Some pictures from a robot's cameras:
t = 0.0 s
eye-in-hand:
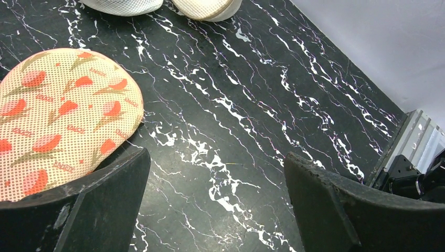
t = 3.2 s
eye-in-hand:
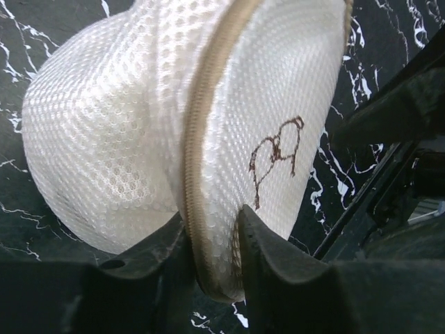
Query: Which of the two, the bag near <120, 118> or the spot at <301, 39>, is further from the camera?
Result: spot at <301, 39>
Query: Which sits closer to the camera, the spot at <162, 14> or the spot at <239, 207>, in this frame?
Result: spot at <162, 14>
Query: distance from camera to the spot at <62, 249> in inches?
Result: 8.2
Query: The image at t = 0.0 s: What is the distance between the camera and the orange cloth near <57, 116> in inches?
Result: 11.1
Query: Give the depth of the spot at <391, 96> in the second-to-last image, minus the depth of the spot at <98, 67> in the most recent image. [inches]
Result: 19.1
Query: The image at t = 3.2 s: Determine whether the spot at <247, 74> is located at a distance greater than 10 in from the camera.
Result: No
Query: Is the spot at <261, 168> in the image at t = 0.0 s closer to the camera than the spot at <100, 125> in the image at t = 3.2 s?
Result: No
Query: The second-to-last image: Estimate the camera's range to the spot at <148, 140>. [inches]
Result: 14.2
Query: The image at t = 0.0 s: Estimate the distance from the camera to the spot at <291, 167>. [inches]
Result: 5.2
